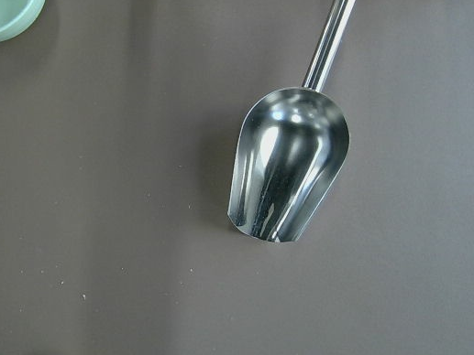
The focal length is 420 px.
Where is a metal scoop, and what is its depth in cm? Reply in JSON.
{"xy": [288, 173], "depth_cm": 40.4}
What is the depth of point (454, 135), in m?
0.413
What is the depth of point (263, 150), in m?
0.405
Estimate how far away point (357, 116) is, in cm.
42.4
